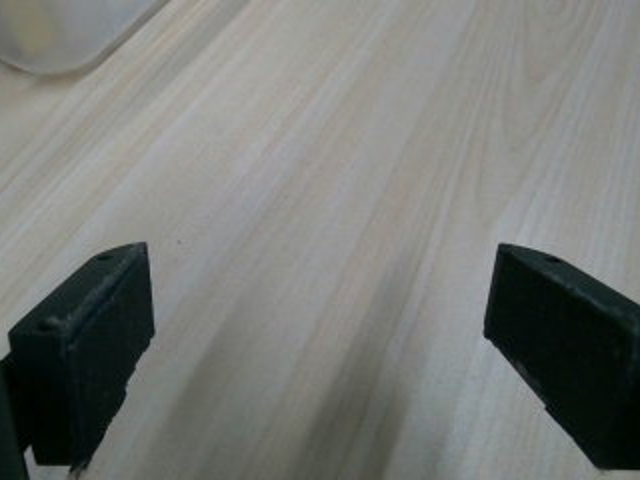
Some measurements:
(1) What is the true 3D distance from the spot at pixel 65,427 to the spot at pixel 507,231?
Solution: 5.7 in
(2) How far is the spot at pixel 507,231 from where the picture was taken?
Solution: 6.3 in
(3) whats closer to the camera the spot at pixel 525,251 or the spot at pixel 333,209
Solution: The spot at pixel 525,251
(4) Could you check which is nearer to the camera, the spot at pixel 65,427 or the spot at pixel 139,159?
Solution: The spot at pixel 65,427
(5) How far do you reckon the spot at pixel 333,209 is from the spot at pixel 139,159?
Solution: 2.8 in
(6) At what distance from the camera does the spot at pixel 3,31 appear?
Solution: 5.4 in
